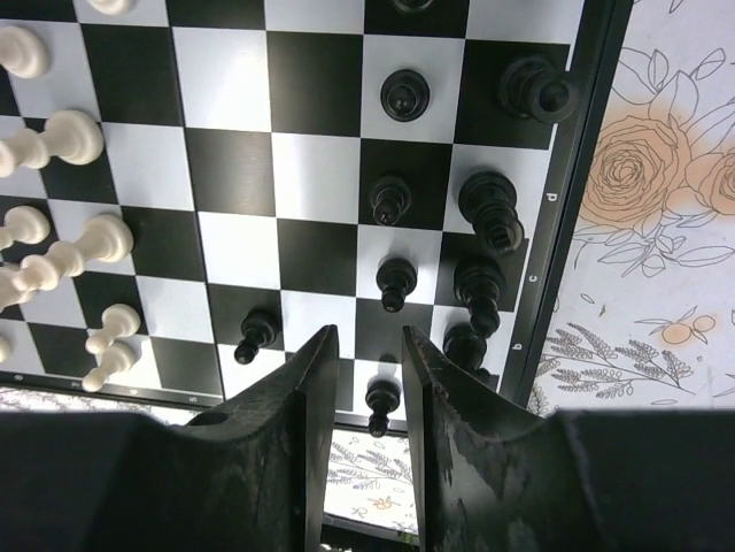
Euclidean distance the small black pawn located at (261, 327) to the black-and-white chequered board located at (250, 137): 7.7 centimetres
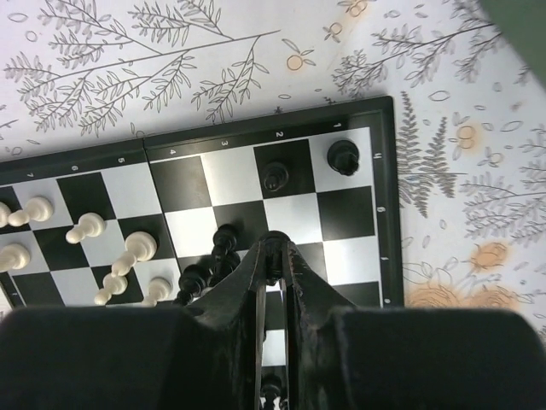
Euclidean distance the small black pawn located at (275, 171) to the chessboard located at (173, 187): 6.5 centimetres
